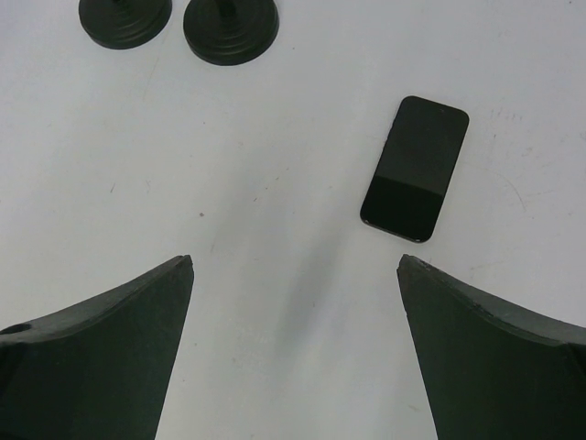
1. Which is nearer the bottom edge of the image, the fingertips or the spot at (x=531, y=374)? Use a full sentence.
The spot at (x=531, y=374) is closer to the bottom edge than the fingertips.
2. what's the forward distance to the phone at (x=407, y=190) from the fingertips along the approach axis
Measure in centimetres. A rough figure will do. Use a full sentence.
For the fingertips to be even with the phone at (x=407, y=190), the arm must advance 16 cm.
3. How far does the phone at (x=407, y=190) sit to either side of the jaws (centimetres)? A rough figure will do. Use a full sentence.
For the fingers to line up with the phone at (x=407, y=190), the hand should shift 11 cm to the right.
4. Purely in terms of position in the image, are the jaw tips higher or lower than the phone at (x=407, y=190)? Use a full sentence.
In the image, the jaw tips appear lower than the phone at (x=407, y=190).
